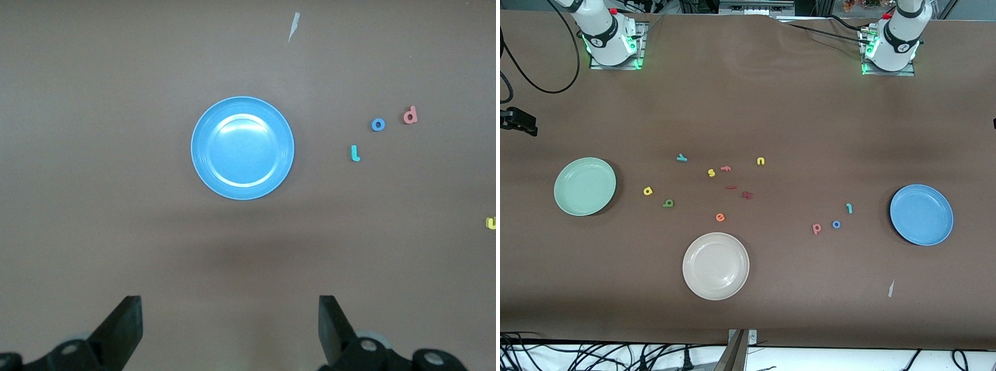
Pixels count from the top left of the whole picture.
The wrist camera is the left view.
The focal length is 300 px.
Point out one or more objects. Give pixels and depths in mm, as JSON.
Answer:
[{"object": "blue plate", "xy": [243, 148], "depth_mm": 593}]

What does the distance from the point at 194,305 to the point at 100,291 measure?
8.12 inches

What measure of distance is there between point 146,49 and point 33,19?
21.8 cm

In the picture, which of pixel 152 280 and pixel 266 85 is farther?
pixel 152 280

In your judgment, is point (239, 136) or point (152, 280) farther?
point (152, 280)

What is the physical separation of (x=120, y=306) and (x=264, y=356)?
0.621m

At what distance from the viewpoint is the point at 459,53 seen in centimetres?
56.5

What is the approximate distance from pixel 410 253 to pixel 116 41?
0.726 m

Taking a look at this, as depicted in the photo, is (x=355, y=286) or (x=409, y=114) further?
(x=355, y=286)

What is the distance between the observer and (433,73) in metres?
0.571

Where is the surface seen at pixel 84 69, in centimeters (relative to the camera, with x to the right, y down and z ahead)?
(-32.3, -23.2, 57.8)

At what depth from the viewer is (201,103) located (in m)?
0.585

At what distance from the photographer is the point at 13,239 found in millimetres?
632

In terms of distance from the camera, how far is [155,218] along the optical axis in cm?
62.1

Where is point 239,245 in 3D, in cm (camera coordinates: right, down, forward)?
(-2.2, 11.8, 62.7)

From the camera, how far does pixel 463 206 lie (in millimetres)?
609

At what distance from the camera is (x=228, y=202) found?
0.614 metres

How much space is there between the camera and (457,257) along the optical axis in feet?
2.049
